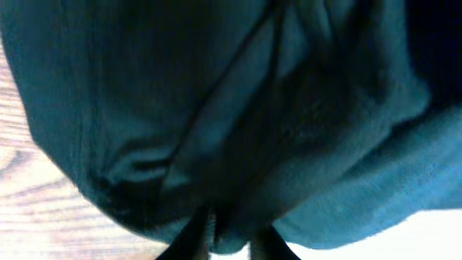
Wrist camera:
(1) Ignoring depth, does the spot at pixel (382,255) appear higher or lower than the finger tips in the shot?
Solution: Lower.
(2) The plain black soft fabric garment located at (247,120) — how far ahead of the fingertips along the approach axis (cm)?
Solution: Roughly 2 centimetres.
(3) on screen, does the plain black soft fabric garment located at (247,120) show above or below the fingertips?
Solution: Above.
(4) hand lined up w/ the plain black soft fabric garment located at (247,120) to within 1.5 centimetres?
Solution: Nope.
